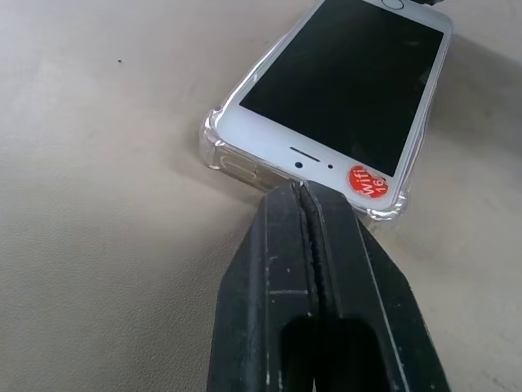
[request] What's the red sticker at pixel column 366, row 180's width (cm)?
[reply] Around 1.1 cm, I'd say.
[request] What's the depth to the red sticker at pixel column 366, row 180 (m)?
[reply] Somewhere near 0.108 m.
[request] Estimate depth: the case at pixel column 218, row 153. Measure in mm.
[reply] 106 mm, roughly.
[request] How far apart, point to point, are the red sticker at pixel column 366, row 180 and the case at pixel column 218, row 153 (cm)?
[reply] That's roughly 4.1 cm.
